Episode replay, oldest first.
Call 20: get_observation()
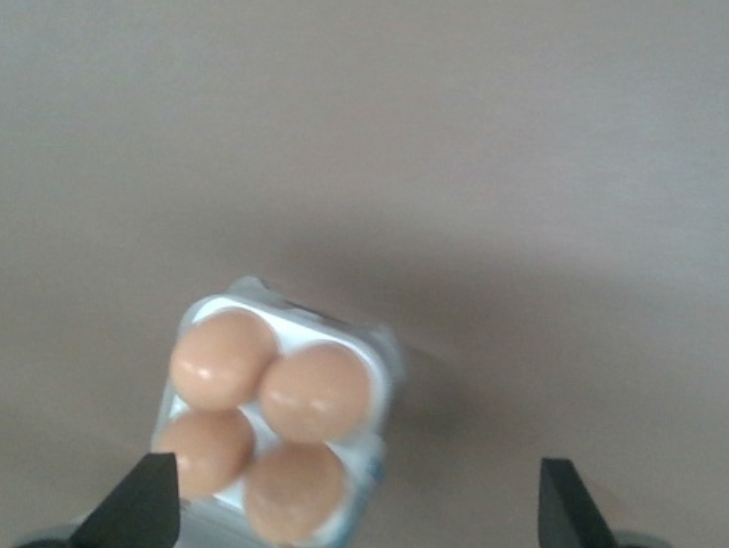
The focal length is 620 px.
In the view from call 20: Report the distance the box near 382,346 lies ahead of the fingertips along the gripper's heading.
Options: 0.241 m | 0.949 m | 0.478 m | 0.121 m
0.121 m
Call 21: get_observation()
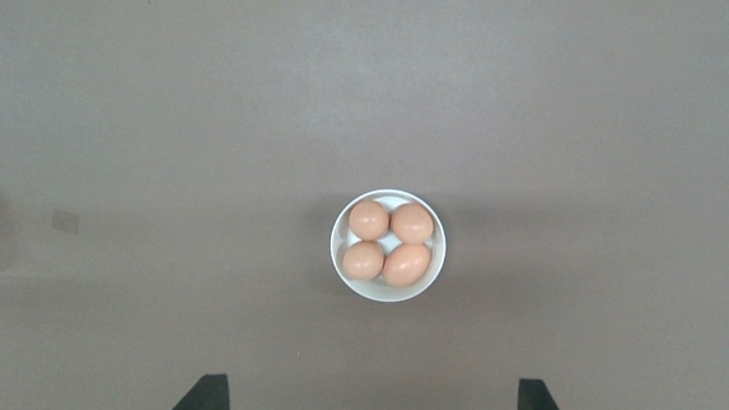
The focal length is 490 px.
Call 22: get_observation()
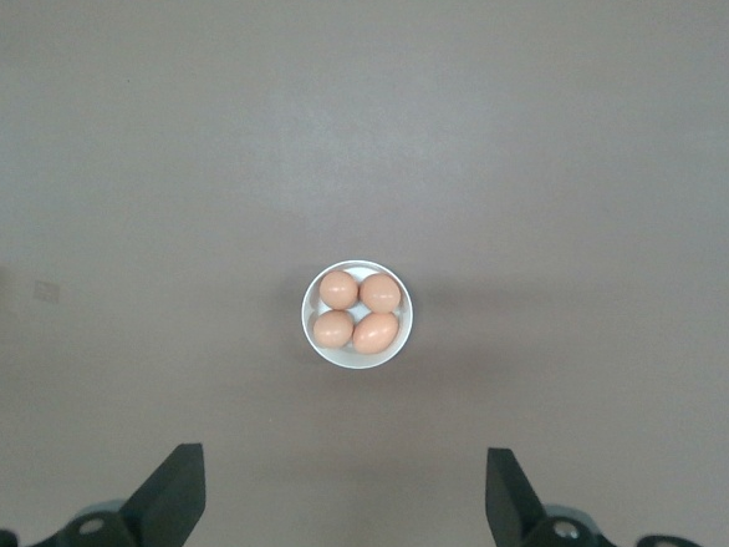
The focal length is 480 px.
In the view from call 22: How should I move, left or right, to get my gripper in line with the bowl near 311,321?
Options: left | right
left
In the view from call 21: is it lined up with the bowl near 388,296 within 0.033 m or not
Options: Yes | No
No
